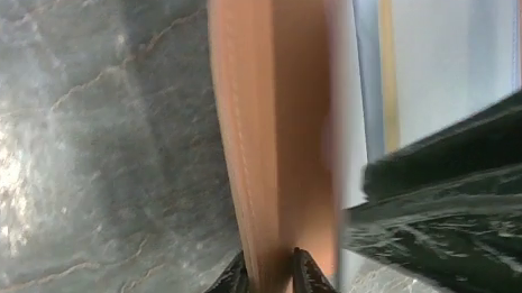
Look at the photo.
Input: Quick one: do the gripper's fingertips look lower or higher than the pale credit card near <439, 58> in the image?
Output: In the image, the gripper's fingertips appear lower than the pale credit card near <439, 58>.
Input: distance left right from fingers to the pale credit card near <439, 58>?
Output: 6.2 centimetres right, approximately.
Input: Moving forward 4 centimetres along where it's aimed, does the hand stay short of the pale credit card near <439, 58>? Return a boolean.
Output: True
